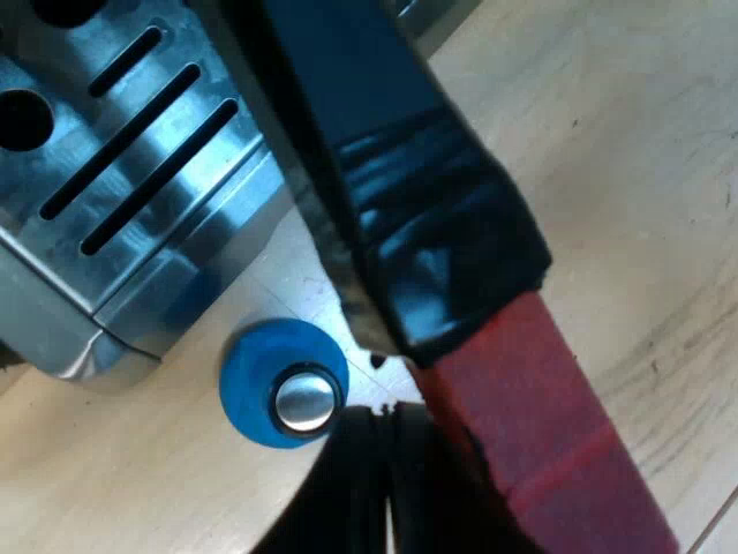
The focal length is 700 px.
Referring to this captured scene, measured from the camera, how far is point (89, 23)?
0.208 m

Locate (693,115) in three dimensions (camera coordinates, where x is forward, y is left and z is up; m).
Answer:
(0.324, -0.145, 0.082)

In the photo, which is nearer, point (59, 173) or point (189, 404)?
point (59, 173)

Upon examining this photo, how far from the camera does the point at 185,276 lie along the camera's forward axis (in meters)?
0.217

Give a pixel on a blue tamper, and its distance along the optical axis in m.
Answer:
[281,387], 0.208 m

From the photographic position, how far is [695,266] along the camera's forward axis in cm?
32.2

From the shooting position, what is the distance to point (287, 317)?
10.82 inches

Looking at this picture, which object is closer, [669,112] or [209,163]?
[209,163]

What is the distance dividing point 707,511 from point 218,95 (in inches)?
10.87

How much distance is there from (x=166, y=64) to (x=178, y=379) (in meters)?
0.114

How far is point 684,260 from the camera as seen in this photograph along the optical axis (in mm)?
321

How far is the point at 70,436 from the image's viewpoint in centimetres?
25.5

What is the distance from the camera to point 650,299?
1.037 ft

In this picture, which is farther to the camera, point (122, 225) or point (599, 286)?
point (599, 286)

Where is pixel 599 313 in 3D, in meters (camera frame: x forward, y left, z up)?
(0.310, -0.098, -0.008)

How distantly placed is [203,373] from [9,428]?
6.9 centimetres

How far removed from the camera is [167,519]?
0.263 m

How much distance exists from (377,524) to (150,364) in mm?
170
